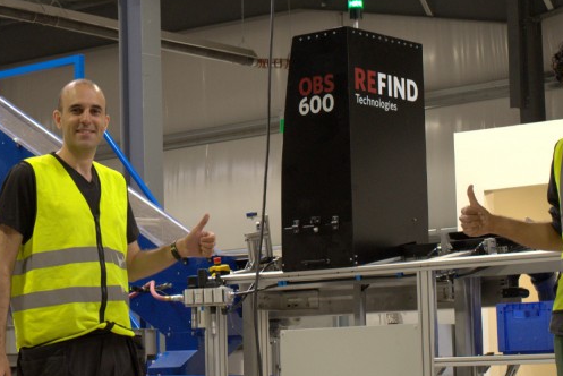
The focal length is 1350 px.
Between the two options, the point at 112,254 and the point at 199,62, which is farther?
the point at 199,62

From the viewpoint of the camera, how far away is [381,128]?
6.12 meters

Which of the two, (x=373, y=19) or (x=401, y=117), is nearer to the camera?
(x=401, y=117)

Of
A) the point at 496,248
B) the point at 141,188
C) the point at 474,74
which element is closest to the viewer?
the point at 496,248

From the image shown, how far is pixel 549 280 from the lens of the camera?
19.8 feet

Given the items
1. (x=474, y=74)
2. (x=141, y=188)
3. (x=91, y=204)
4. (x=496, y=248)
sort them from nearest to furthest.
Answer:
(x=91, y=204)
(x=496, y=248)
(x=141, y=188)
(x=474, y=74)

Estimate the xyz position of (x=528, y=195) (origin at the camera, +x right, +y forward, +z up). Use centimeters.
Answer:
(188, 1023, -6)

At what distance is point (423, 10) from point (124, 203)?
11.6 m

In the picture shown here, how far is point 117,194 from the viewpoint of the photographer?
4549mm

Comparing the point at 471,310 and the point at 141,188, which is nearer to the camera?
the point at 471,310

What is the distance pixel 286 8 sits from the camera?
56.0ft

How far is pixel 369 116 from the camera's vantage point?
239 inches

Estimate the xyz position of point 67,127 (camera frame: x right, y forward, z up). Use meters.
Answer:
(-0.70, 4.44, 0.20)

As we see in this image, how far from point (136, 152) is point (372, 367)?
4408mm

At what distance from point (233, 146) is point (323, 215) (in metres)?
11.8

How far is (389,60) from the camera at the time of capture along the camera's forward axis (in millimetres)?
6254

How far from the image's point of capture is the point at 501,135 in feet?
32.5

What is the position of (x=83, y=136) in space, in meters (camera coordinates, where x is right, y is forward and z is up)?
(-0.65, 4.43, 0.17)

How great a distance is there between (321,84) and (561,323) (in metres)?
2.19

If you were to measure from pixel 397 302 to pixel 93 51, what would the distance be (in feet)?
44.6

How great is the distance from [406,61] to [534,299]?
15.6ft

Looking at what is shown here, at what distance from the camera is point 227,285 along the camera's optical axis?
247 inches

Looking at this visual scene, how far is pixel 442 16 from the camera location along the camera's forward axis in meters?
15.7
